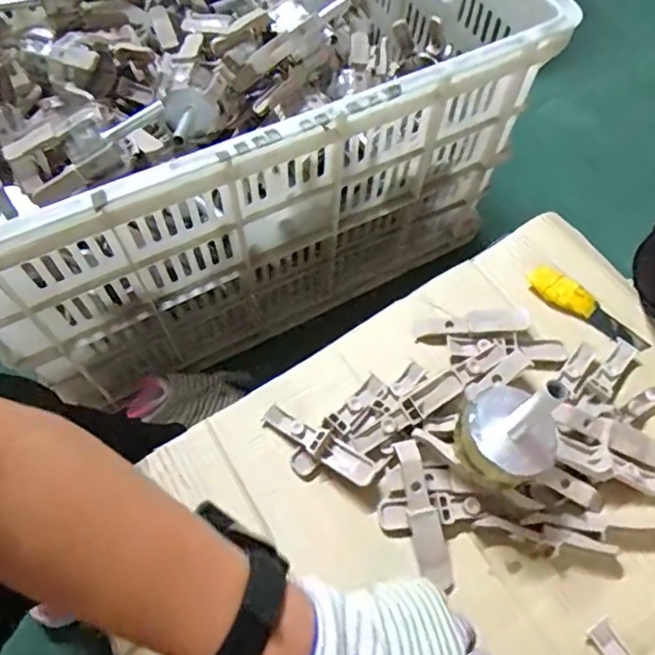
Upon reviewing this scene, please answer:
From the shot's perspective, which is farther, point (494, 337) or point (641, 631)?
point (494, 337)

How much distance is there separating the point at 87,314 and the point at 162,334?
12.2 cm

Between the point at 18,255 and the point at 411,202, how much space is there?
0.456m

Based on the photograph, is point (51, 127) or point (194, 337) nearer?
point (51, 127)

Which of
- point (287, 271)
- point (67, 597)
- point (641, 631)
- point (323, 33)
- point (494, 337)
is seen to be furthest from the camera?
point (287, 271)

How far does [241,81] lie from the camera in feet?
1.999

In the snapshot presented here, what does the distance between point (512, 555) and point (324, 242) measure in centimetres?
39.6

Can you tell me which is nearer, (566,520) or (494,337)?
(566,520)

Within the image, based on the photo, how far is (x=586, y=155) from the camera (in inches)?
41.01

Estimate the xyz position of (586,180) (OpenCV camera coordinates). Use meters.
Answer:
(0.470, -0.271, 1.041)

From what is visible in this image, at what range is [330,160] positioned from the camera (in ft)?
1.873

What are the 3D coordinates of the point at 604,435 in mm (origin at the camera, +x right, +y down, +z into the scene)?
(211, 79, 465)

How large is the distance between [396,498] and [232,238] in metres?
0.313

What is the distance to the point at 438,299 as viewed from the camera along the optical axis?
1.739 ft

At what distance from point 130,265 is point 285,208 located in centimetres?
17.1

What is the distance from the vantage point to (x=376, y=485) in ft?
1.539

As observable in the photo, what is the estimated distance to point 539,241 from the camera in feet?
1.855

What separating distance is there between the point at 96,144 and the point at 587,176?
0.863 metres

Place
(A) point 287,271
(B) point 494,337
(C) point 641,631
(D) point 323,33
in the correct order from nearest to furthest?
(C) point 641,631 → (B) point 494,337 → (D) point 323,33 → (A) point 287,271

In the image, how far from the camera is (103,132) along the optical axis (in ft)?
1.822

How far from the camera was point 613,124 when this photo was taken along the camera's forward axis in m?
1.061

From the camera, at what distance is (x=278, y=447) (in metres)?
0.475

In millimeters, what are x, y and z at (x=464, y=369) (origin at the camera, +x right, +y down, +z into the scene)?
(113, 32, 491)
